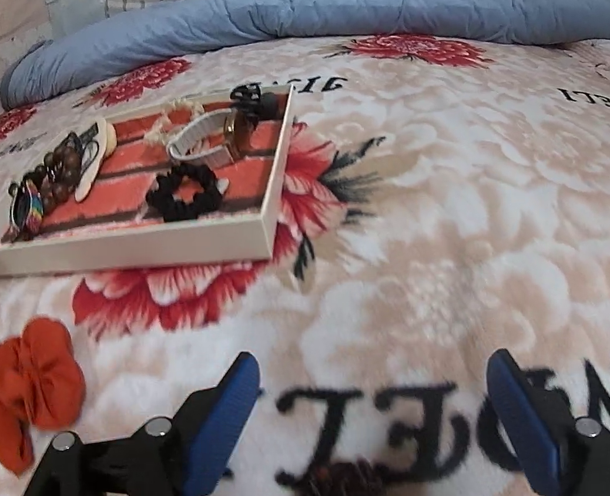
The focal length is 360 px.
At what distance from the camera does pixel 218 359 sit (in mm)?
182

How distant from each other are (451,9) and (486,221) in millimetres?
649

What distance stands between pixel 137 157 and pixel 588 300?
1.391ft

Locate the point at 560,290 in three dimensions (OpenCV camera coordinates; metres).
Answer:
(0.146, 0.024, 0.169)

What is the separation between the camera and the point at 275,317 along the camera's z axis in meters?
0.197

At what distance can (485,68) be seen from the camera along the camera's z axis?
18.47 inches

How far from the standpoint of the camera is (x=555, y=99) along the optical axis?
14.70 inches

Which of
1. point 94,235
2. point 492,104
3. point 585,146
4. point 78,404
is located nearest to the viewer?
point 78,404

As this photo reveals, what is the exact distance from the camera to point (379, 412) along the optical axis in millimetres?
147

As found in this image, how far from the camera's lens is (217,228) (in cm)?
21.0

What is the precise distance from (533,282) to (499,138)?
0.595ft

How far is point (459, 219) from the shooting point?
0.746 ft

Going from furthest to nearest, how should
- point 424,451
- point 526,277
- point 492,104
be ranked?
1. point 492,104
2. point 526,277
3. point 424,451

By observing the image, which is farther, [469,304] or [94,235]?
[94,235]

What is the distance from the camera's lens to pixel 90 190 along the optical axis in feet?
1.078

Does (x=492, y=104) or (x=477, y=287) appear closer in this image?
(x=477, y=287)

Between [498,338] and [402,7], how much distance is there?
2.419 feet

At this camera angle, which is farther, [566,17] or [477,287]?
[566,17]

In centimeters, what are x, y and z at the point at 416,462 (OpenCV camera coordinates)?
(4.3, 8.9, 12.5)

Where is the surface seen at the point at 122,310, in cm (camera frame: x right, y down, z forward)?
(-12.1, 3.9, 21.4)

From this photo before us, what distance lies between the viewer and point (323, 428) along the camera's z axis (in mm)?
145

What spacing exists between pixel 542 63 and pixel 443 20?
231 millimetres

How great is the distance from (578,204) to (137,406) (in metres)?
0.325
